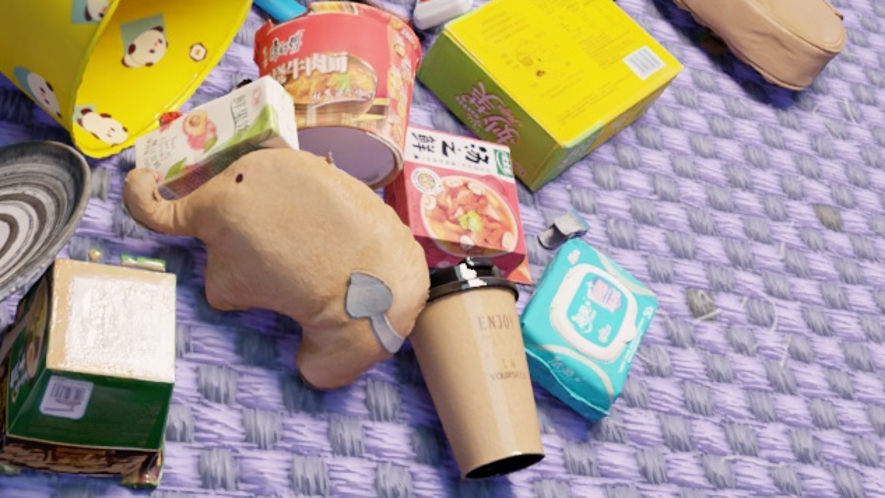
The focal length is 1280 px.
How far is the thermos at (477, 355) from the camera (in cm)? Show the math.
Opposite edges: (456, 264), (492, 476)
Real size across the view ~ 15.5 cm
Size in the image = sqrt((492 - 456)**2 + (476 - 264)**2) = 215 px
Depth = focal length * real size / size in the image = 1280 * 15.5 / 215 = 92.3 cm
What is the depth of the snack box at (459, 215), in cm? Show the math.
Opposite edges: (436, 131), (436, 268)
Real size across the view ~ 11.3 cm
Size in the image = 268 - 131 = 137 px
Depth = focal length * real size / size in the image = 1280 * 11.3 / 137 = 105.6 cm
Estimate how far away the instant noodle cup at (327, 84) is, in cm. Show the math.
Opposite edges: (374, 6), (374, 189)
Real size across the view ~ 14.5 cm
Size in the image = 189 - 6 = 183 px
Depth = focal length * real size / size in the image = 1280 * 14.5 / 183 = 101.4 cm
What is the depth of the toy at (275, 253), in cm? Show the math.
Opposite edges: (133, 169), (378, 363)
Real size across the view ~ 22.1 cm
Size in the image = sqrt((378 - 133)**2 + (363 - 169)**2) = 313 px
Depth = focal length * real size / size in the image = 1280 * 22.1 / 313 = 90.4 cm
